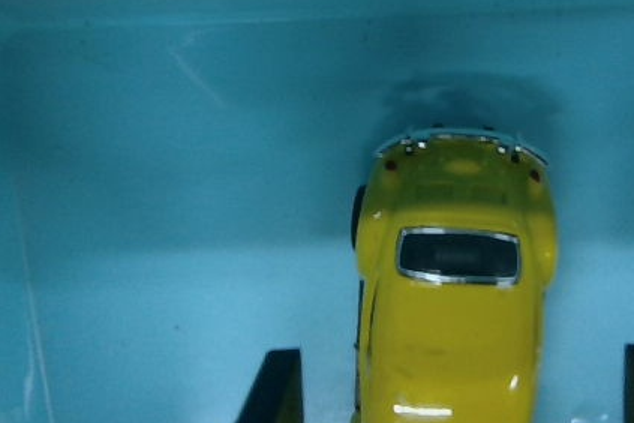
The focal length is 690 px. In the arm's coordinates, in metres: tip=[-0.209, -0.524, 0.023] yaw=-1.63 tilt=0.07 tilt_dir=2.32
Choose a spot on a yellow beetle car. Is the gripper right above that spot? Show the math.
Yellow beetle car: pixel (454, 221)
Spot straight below the gripper: (462, 380)
Gap right in the picture ~ -0.001 m
Gap up in the picture ~ 0.041 m
Picture right, in the arm's axes = (cos(yaw), sin(yaw)) = (cos(-1.63), sin(-1.63)) = (-0.059, -0.998)
Picture up, in the arm's axes = (-sin(yaw), cos(yaw)) = (0.998, -0.059)
Move = gap right * picture right + gap up * picture up = -0.001 * (-0.059, -0.998) + 0.041 * (0.998, -0.059) = (0.041, -0.001) m
Target = tip + move = (-0.209, -0.524) + (0.041, -0.001) = (-0.168, -0.525) m
Distance to move = sqrt(0.041**2 + (-0.001)**2) = 0.041 m
Lined up (within 0.02 m)? 0.041 >= 0.02, so no
